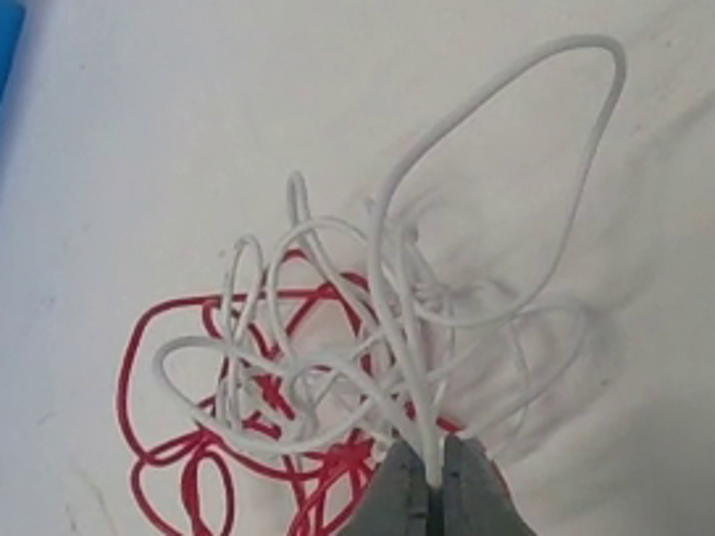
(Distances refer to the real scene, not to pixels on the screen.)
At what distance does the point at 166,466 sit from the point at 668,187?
160 millimetres

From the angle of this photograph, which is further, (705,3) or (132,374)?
(132,374)

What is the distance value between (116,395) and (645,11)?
18.3 cm

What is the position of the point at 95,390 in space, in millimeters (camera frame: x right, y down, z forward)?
(-76, 36, 307)

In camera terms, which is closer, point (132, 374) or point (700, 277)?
point (700, 277)

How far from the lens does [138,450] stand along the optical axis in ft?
0.948

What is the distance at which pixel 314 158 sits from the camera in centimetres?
25.2

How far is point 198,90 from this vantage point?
0.939 feet

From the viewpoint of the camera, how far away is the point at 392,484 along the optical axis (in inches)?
4.79

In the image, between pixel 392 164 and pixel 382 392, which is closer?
pixel 382 392

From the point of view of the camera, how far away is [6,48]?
35.2 cm

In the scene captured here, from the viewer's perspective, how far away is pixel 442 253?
22.1 centimetres

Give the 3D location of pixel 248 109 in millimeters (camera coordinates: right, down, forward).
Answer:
(-27, -41, 271)

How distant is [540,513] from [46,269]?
0.196 metres

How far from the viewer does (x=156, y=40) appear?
0.302 meters

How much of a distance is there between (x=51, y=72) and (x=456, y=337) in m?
0.190

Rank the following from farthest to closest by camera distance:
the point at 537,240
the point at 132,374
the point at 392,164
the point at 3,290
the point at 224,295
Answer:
the point at 3,290 > the point at 132,374 > the point at 224,295 > the point at 392,164 > the point at 537,240

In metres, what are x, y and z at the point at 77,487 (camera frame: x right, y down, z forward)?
(-0.083, 0.066, 0.309)

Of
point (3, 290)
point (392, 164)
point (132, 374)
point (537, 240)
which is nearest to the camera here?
point (537, 240)

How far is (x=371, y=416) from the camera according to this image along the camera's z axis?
0.704 ft

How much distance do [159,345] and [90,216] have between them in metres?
0.054

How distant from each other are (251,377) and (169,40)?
11.0 centimetres

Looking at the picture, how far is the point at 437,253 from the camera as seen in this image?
0.222m
